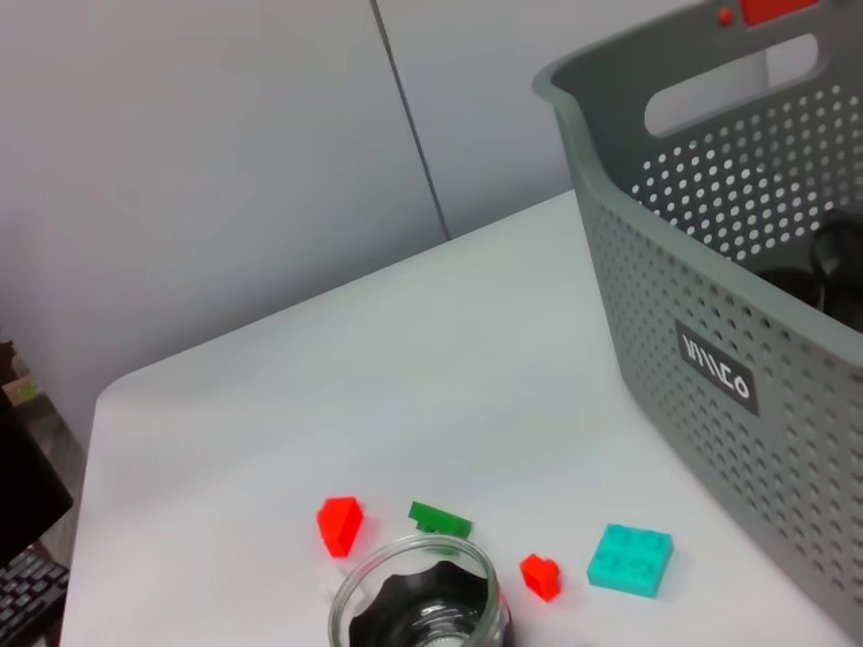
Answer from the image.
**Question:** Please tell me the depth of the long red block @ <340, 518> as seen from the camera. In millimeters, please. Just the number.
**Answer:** 457

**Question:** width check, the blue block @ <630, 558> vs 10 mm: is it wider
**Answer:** yep

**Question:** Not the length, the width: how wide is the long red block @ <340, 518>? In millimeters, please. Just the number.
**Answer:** 22

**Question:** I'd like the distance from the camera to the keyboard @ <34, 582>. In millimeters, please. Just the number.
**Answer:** 812

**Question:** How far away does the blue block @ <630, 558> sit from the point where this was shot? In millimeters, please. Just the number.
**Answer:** 382

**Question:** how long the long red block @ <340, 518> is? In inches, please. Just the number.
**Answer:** 1.3

